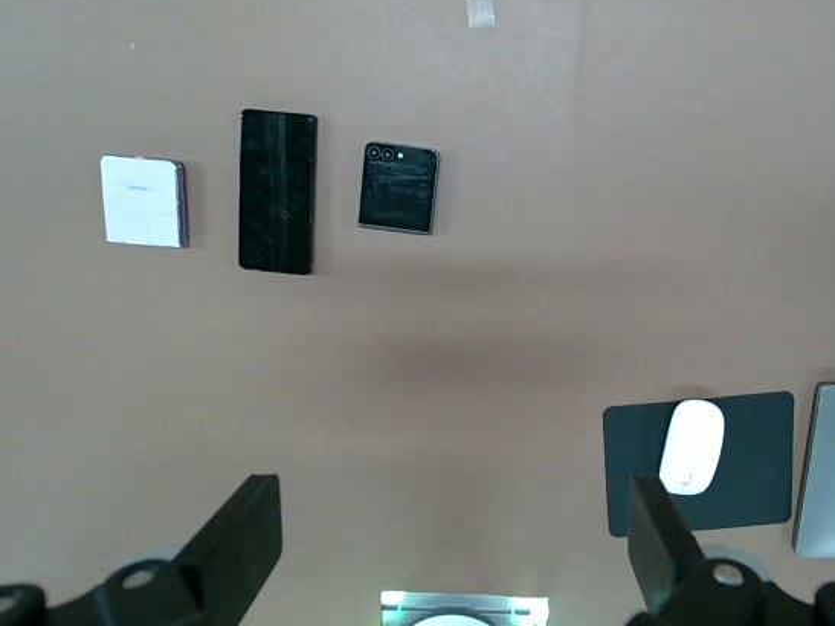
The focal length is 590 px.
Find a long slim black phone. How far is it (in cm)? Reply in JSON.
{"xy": [277, 138], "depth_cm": 56.5}
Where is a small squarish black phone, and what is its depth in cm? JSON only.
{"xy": [399, 190], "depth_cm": 58.0}
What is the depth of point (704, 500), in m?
0.661
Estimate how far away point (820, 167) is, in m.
0.579
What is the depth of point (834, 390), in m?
0.624
